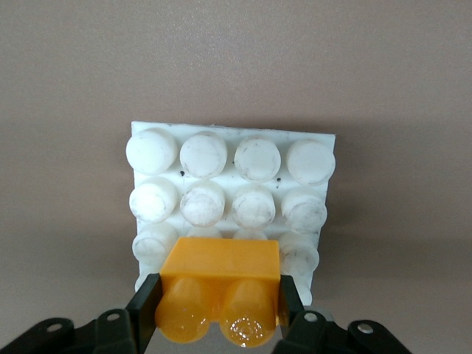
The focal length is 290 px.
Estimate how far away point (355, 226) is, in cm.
20.0
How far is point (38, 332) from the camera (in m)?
0.100
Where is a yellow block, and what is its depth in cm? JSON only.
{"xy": [223, 280], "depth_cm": 14.2}
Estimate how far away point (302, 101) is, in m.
0.176
